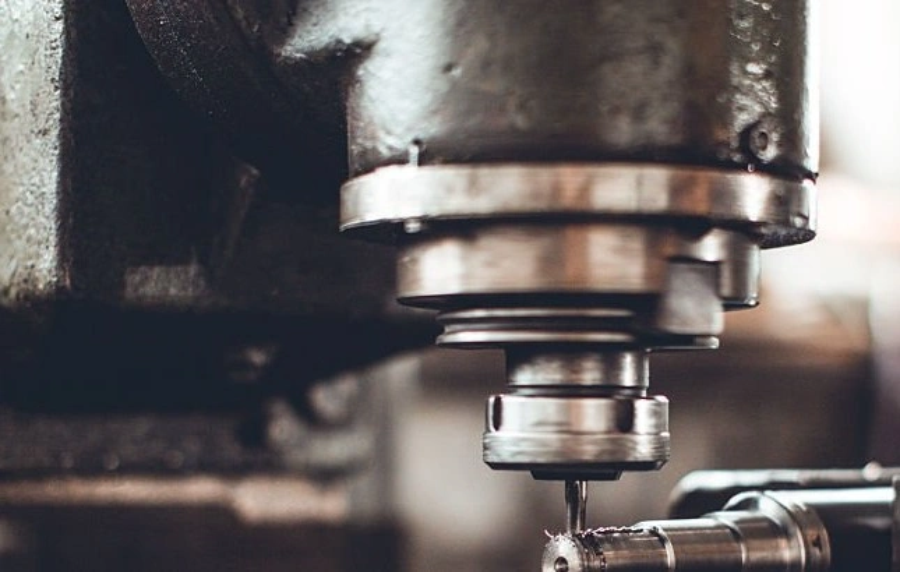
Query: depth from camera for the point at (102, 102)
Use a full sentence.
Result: The image puts the point at (102, 102) at a depth of 76.4 centimetres.
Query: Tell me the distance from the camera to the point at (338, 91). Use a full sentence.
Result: The point at (338, 91) lies at roughly 67.5 centimetres from the camera.
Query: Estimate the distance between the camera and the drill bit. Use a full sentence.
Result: From where the picture was taken, the drill bit is about 67.1 centimetres away.
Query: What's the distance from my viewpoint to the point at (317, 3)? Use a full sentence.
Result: The z-distance from the camera to the point at (317, 3) is 66.9 centimetres.
